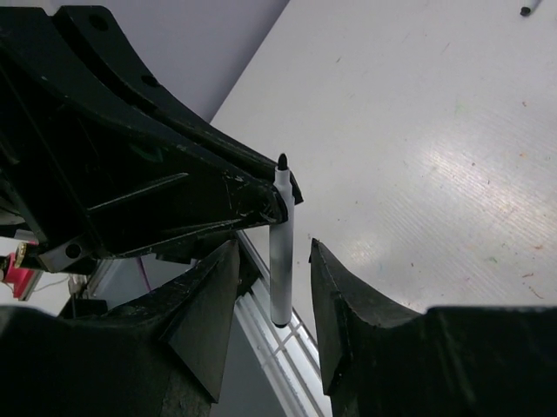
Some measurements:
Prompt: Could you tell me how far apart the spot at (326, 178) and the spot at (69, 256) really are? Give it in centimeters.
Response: 38.5 cm

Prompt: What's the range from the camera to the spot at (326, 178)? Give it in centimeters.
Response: 49.0 cm

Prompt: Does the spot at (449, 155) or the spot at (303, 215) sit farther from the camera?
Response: The spot at (303, 215)

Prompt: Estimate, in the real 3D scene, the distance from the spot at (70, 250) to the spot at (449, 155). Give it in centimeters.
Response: 37.4 cm

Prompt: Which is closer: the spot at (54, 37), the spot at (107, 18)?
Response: The spot at (54, 37)

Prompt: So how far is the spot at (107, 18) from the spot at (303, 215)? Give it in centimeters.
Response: 38.2 cm

